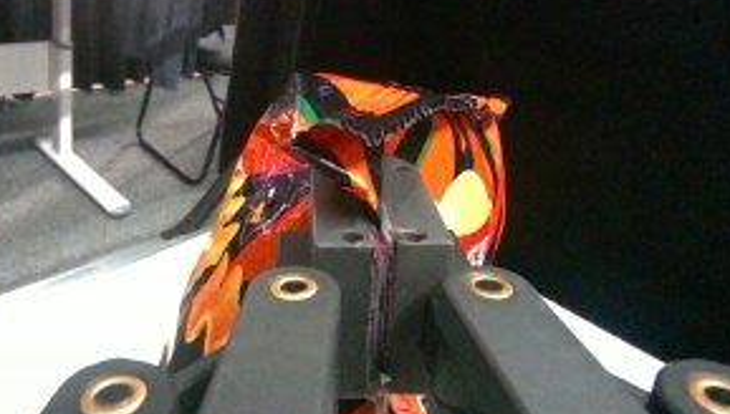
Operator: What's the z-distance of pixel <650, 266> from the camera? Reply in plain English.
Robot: From where the picture was taken, pixel <650, 266> is about 124.6 centimeters away.
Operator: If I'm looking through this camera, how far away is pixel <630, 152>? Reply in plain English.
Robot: Pixel <630, 152> sits 120.2 centimeters from the camera.
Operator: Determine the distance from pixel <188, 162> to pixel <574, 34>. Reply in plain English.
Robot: Between pixel <188, 162> and pixel <574, 34>, the distance is 126.7 centimeters.
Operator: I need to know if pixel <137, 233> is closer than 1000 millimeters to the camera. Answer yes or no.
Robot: no
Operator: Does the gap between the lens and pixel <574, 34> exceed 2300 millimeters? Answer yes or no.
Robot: no
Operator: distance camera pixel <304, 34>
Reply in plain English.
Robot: Measured from the camera, pixel <304, 34> is 142.0 centimeters away.
